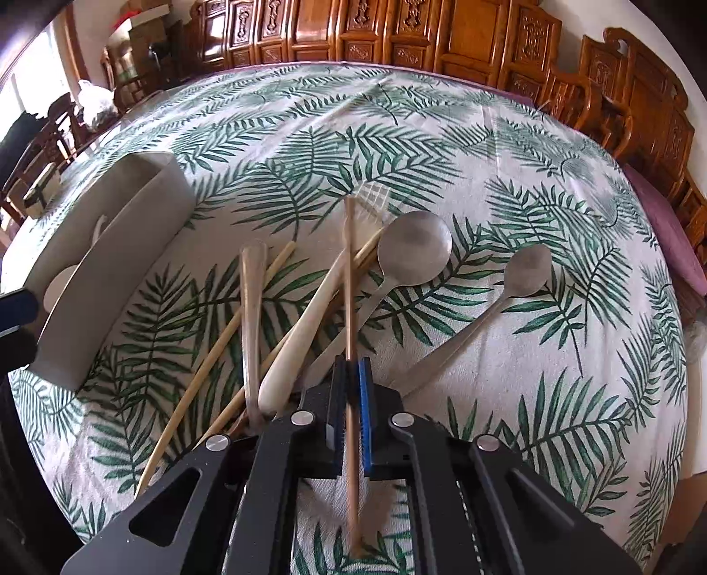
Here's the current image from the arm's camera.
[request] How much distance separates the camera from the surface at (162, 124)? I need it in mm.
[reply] 350
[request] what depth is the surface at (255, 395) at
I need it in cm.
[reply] 12.2
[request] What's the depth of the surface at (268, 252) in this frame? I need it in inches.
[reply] 6.8
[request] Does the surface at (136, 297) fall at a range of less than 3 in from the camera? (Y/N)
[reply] N
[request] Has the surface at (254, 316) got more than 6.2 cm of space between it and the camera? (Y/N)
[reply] Y
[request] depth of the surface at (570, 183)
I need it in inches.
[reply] 8.9
